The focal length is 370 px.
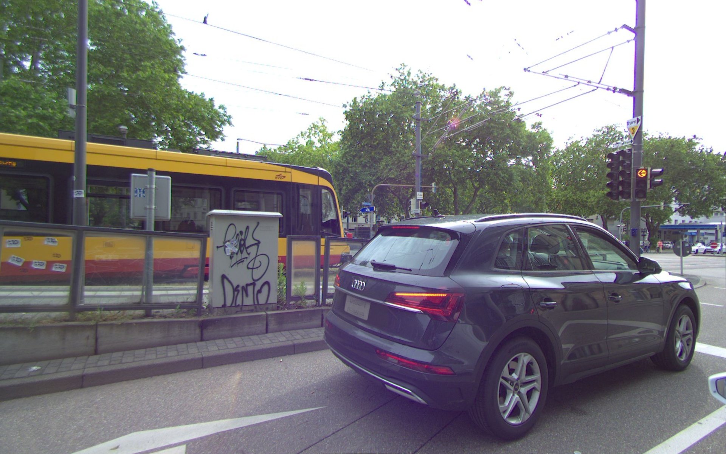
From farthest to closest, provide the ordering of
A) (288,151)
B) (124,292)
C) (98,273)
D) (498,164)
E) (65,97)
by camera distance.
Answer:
1. (288,151)
2. (498,164)
3. (98,273)
4. (124,292)
5. (65,97)

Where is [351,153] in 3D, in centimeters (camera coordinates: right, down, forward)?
(-186, -978, 4957)

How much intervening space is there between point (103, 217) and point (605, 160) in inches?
529

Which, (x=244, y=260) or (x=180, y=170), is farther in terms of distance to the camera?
(x=180, y=170)

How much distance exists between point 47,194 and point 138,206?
19.4 feet

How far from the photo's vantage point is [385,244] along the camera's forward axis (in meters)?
3.71

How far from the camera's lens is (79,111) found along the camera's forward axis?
419 cm

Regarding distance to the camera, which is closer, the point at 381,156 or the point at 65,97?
the point at 65,97

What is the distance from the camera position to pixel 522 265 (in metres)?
2.96

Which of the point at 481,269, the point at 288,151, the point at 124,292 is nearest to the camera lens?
the point at 481,269

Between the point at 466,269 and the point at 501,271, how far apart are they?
0.39 m

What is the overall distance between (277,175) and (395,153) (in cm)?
3378

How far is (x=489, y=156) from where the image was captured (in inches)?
1492

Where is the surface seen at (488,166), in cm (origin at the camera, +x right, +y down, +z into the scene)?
(1264, -623, 3822)

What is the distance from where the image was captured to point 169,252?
941 centimetres

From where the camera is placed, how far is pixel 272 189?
35.3ft

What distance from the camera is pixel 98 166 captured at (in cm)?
868

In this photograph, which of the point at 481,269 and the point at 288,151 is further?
the point at 288,151

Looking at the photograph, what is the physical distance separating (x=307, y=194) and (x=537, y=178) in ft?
132

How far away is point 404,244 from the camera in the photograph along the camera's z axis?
13.6 ft

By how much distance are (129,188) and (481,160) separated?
36919mm

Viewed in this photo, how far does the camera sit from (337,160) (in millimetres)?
44842

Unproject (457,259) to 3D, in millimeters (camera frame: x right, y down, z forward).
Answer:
(659, 207, 2677)
